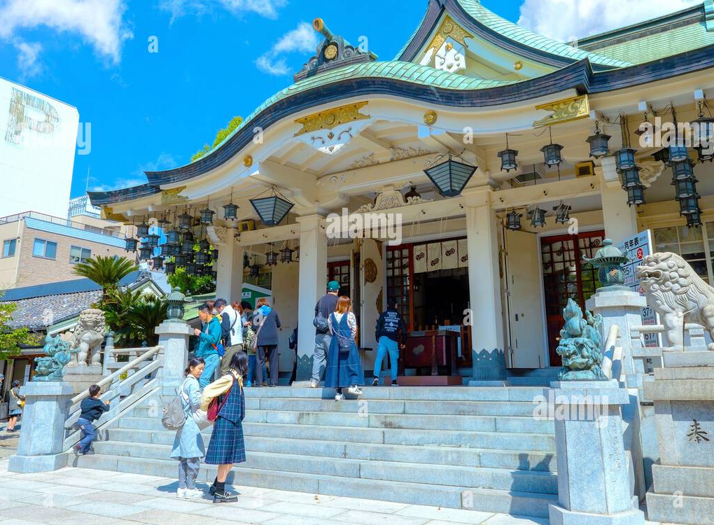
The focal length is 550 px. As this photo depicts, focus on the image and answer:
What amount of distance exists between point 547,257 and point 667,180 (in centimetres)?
292

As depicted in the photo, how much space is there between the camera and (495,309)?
10316 millimetres

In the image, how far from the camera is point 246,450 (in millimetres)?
7510

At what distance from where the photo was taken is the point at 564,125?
9.05 metres

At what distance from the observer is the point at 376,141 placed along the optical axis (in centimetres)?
1065

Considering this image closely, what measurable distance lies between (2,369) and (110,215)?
639 inches

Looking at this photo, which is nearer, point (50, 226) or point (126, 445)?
point (126, 445)

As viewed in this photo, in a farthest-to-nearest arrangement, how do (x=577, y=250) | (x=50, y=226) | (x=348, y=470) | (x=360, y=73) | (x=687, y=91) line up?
1. (x=50, y=226)
2. (x=577, y=250)
3. (x=360, y=73)
4. (x=687, y=91)
5. (x=348, y=470)

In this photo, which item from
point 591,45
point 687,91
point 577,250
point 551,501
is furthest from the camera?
point 591,45

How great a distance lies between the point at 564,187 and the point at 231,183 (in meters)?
6.53

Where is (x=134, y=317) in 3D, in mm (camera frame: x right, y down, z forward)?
(-6119, 1512, 15259)

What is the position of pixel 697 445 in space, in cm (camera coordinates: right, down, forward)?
(300, 161, 483)

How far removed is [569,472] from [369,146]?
7.62 metres

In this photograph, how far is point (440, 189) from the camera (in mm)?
9733

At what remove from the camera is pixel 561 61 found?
11.2 metres

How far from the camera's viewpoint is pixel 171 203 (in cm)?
1239

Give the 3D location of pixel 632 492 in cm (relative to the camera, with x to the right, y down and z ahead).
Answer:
(241, 201, 480)

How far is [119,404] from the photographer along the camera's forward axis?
9.42 m

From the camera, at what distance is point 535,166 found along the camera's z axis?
11.6m

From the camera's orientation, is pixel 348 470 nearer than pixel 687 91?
Yes

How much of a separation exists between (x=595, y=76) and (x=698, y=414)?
522 cm

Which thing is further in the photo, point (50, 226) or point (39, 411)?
point (50, 226)

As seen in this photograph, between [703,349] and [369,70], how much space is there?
22.0 ft
